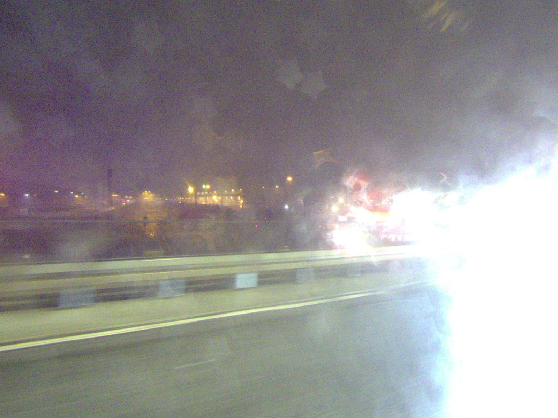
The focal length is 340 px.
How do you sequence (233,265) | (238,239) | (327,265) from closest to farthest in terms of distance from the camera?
(233,265) < (327,265) < (238,239)

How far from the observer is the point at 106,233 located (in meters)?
7.56

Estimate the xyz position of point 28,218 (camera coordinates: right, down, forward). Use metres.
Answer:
(-4.94, 0.18, 6.80)

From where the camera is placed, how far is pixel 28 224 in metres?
6.87

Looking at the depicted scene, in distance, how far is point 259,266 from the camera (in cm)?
604

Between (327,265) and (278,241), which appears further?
(278,241)

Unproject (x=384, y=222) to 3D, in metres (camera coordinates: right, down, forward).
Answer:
(3.82, 0.45, 12.35)

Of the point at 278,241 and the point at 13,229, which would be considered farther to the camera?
the point at 278,241

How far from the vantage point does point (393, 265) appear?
865 centimetres

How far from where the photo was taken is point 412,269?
27.8ft

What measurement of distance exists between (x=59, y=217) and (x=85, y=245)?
727 millimetres

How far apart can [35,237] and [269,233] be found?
542cm

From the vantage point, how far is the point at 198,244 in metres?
8.48

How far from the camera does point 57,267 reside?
14.8ft

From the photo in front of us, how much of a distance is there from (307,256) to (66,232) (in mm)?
4955

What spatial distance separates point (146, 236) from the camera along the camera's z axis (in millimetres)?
7944

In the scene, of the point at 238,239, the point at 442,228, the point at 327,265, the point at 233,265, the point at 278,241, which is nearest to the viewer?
the point at 233,265

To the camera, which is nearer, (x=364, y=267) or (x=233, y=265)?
(x=233, y=265)

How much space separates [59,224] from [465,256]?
10941mm

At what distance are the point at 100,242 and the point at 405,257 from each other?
8.07 metres

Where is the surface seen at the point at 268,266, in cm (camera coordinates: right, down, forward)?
(-19, 101, 620)

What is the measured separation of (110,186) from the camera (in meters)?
55.0

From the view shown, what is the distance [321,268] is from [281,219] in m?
2.28
